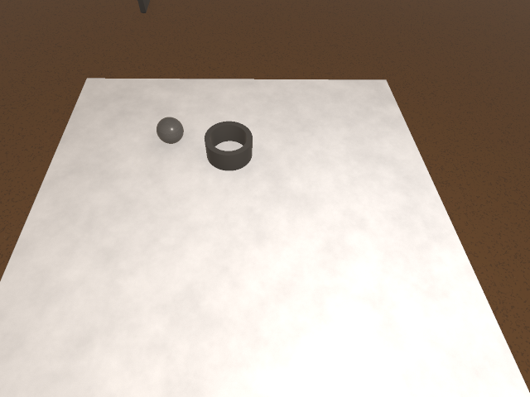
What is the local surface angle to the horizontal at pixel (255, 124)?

0°

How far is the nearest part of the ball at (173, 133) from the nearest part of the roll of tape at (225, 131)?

5.6 cm

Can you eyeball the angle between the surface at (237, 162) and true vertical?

0°

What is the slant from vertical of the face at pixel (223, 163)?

0°

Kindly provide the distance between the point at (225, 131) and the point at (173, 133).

11.0 cm

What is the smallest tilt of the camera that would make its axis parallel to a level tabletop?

55°

